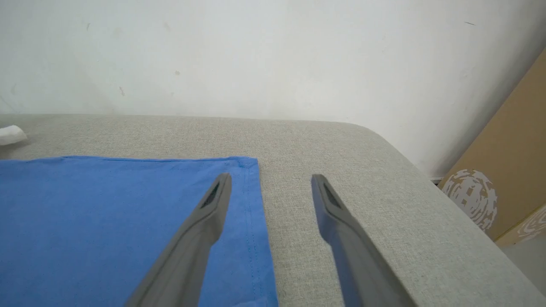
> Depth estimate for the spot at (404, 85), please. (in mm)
537 millimeters.
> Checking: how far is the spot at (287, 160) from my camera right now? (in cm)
29.4 centimeters.
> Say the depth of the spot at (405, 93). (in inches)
21.8 inches.
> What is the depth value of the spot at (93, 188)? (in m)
0.209 meters.
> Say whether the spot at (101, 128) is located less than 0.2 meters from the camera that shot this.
No.
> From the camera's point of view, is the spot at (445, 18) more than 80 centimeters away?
No.
